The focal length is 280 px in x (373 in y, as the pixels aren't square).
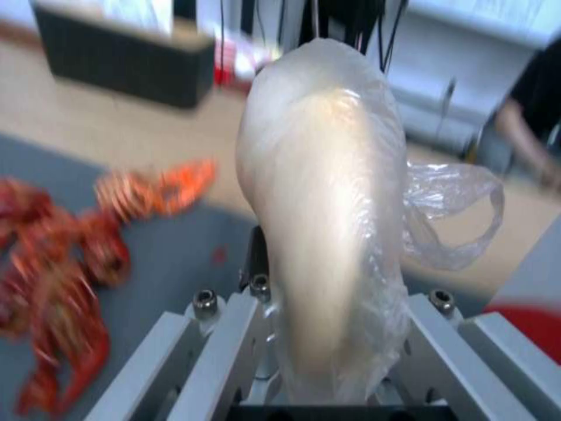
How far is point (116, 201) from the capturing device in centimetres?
18.5

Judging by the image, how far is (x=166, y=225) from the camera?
18.5cm

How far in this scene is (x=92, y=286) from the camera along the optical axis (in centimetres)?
15.5

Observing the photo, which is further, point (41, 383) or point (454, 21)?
point (454, 21)

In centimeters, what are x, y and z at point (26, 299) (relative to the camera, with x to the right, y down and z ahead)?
(-12.2, 3.2, 13.3)

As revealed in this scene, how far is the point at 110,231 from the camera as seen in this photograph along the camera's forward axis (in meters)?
0.172

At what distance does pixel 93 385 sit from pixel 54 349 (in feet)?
0.073

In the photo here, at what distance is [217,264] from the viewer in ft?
0.563

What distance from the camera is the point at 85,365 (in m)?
0.131

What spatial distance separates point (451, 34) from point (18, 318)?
2.470 m

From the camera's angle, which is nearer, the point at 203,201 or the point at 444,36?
the point at 203,201

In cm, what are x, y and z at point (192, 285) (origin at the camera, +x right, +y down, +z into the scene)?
(-5.1, 3.3, 16.2)

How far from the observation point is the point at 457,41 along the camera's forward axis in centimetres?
198.2

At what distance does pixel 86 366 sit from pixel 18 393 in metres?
0.026

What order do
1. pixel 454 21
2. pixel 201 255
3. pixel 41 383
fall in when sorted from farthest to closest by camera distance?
pixel 454 21, pixel 201 255, pixel 41 383

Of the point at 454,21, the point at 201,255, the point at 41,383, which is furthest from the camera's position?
the point at 454,21

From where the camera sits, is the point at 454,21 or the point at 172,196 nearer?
the point at 172,196

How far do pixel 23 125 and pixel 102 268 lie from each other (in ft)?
0.521

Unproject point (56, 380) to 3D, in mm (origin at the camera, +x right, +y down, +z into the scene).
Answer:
(-103, 59, 127)

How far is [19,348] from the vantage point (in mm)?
132

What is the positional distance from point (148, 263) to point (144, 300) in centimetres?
1.9

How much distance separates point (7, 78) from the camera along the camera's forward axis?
0.901ft
